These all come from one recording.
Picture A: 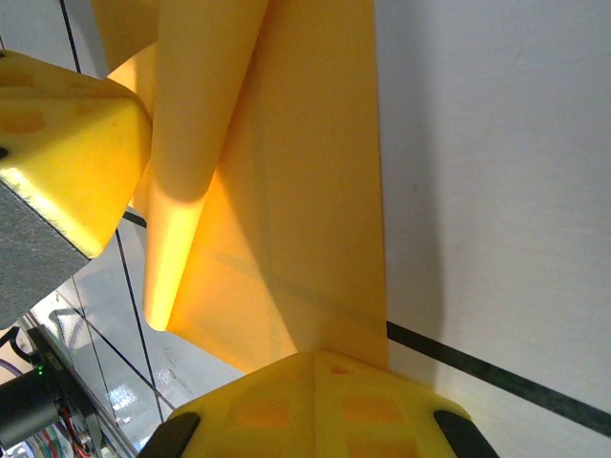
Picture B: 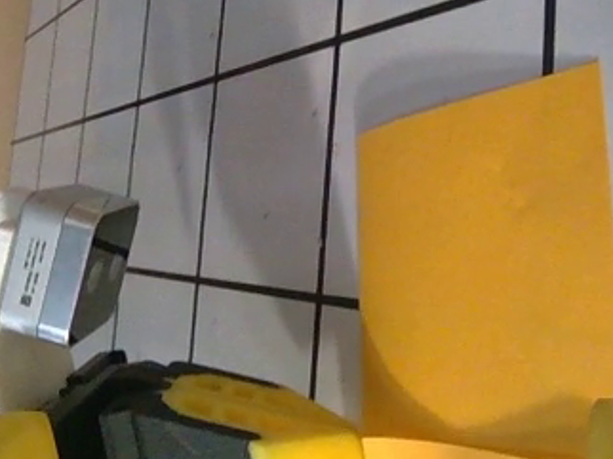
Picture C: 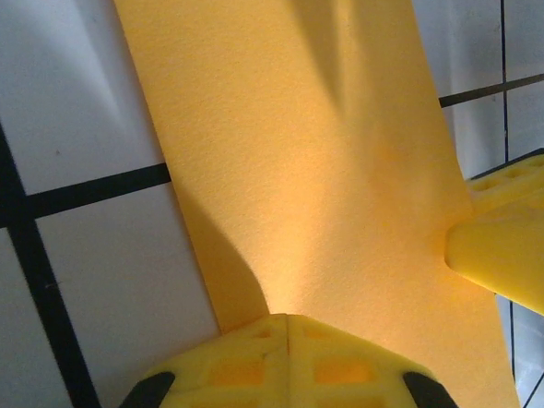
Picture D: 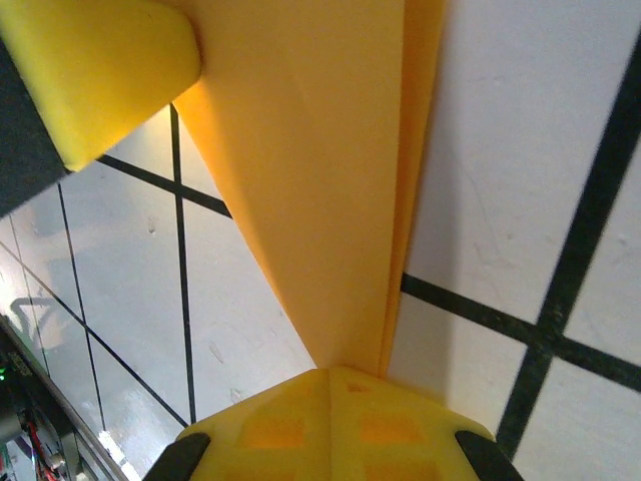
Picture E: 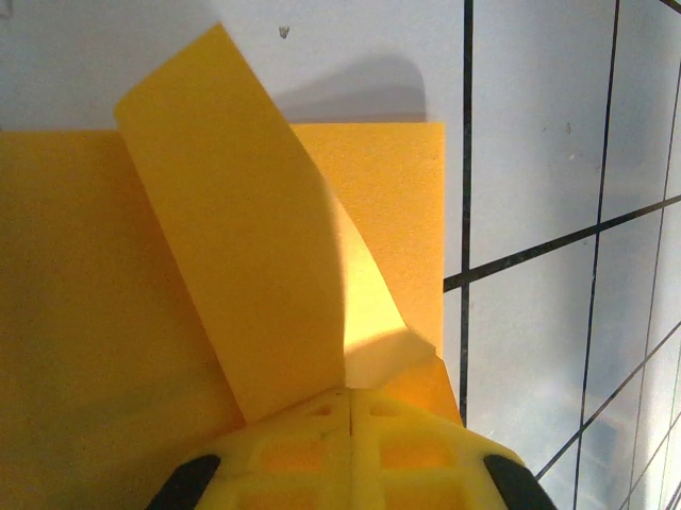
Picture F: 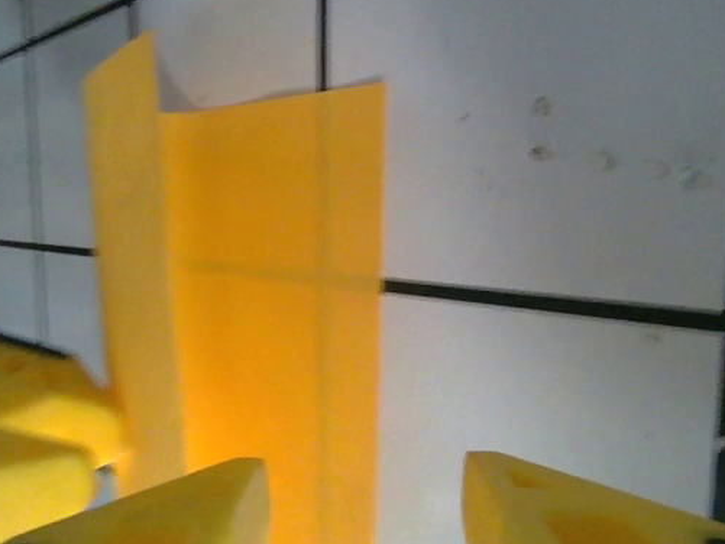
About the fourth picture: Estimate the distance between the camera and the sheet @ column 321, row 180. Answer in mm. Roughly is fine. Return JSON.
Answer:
{"result_mm": 80}
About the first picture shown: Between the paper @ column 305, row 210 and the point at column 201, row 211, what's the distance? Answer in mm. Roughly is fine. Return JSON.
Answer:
{"result_mm": 42}
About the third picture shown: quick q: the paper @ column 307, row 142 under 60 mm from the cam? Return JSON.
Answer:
{"result": false}
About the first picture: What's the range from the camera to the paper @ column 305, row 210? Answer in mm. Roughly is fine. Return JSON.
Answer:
{"result_mm": 81}
